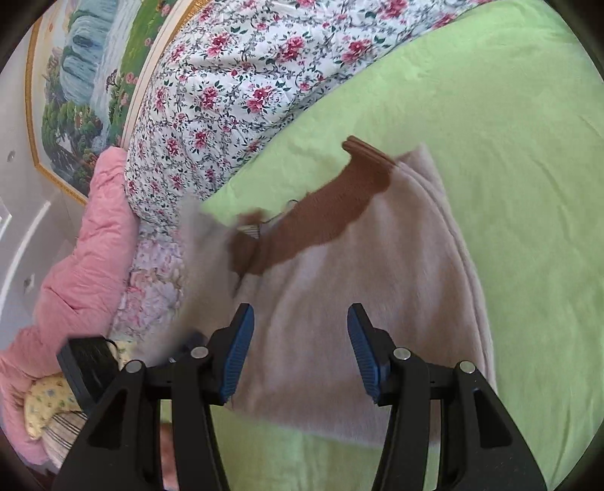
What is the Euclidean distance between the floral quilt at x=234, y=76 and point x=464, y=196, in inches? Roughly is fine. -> Roughly 16 inches.
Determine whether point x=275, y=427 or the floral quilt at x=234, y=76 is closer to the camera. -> Point x=275, y=427.
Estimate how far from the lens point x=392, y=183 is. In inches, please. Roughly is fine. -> Roughly 8 inches.
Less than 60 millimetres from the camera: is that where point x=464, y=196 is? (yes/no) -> No.
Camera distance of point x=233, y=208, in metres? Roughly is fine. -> Roughly 0.55 metres.
